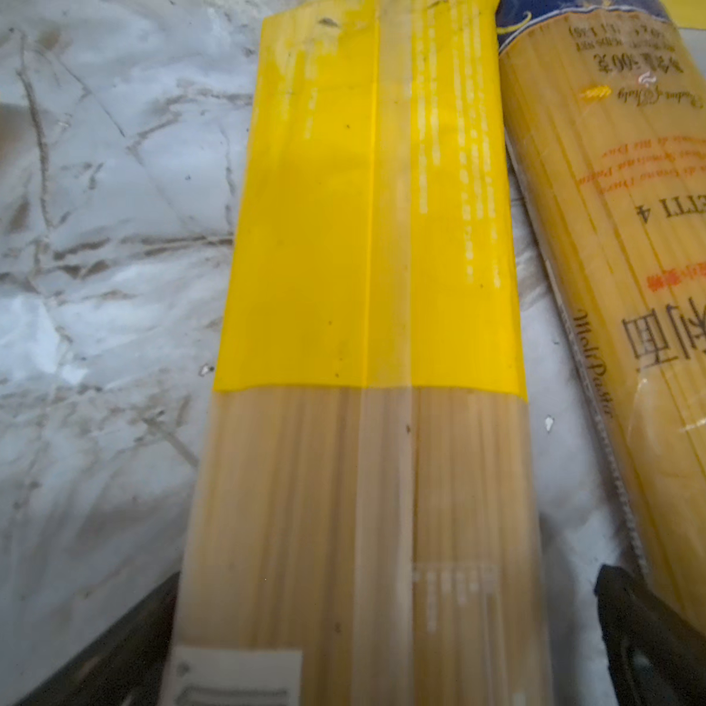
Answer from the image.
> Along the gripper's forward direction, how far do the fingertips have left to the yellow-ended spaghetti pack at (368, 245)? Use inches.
1.6
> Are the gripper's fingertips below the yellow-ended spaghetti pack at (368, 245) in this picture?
yes
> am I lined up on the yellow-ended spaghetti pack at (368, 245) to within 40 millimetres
no
